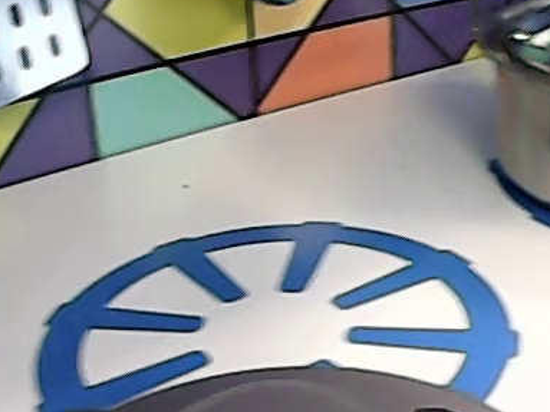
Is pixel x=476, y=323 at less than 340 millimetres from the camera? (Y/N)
Y
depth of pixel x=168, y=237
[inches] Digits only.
9.7
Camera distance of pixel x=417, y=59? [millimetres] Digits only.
360
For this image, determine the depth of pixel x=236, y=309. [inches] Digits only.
8.2
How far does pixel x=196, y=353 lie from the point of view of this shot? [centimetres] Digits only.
19.3
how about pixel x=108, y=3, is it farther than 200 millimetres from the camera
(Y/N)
Y
